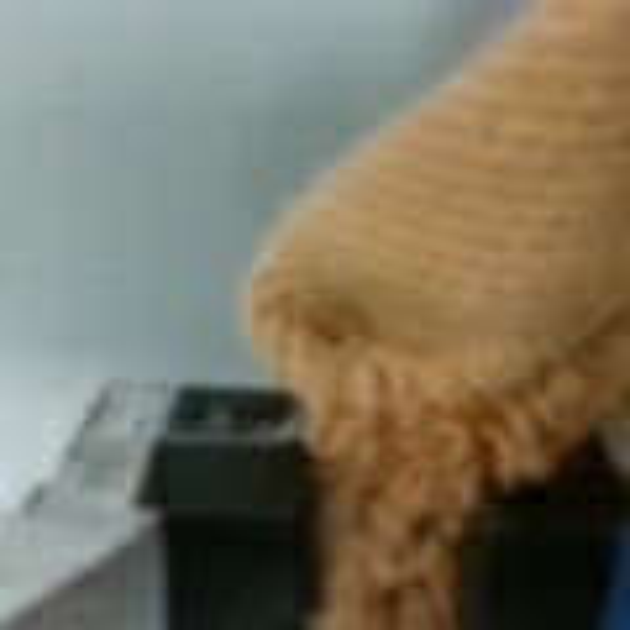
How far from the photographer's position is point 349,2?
0.105 metres
